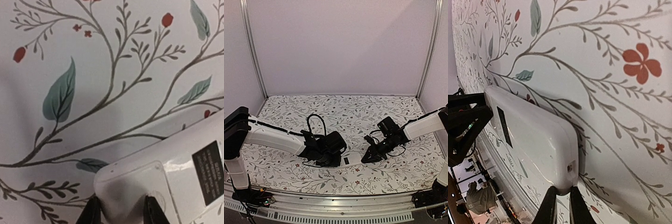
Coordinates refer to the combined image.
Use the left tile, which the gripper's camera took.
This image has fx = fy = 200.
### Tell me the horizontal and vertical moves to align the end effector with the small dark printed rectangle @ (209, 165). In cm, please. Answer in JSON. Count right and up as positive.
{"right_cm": 4.6, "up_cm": 1.4}

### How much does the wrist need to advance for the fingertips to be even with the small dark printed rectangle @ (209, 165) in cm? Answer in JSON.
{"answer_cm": 1.4}

